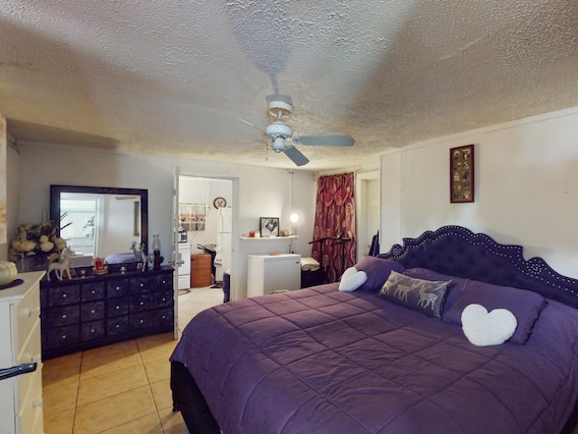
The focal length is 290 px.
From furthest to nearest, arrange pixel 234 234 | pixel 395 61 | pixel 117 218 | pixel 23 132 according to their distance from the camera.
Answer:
pixel 234 234, pixel 117 218, pixel 23 132, pixel 395 61

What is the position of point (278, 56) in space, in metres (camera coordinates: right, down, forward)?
(-0.05, -0.80, 1.48)

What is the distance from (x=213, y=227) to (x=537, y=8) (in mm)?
6270

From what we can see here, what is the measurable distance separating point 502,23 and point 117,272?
4.11m

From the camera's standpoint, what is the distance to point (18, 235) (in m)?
3.07

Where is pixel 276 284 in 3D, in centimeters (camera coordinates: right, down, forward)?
(-20, 105, 458)

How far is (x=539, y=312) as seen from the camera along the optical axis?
1983mm

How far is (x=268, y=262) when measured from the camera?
4.51 meters

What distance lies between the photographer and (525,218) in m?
2.44

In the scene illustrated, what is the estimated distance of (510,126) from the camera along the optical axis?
8.29 feet

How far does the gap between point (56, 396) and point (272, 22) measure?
3188mm

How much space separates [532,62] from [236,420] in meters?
2.39

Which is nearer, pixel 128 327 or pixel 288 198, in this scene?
pixel 128 327

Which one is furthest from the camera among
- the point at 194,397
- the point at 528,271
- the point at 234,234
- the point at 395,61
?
the point at 234,234

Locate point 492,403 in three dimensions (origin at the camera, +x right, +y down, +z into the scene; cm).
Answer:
(87, 80, 125)

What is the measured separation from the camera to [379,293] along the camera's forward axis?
9.11ft

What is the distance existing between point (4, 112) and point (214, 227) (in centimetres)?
448

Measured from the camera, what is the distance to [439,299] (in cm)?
232

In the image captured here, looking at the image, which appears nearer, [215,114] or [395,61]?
[395,61]

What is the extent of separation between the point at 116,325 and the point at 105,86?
2682 mm

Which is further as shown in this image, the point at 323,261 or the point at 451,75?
the point at 323,261

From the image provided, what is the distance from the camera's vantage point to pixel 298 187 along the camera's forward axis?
5.38 metres

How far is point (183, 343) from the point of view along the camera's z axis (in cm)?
223
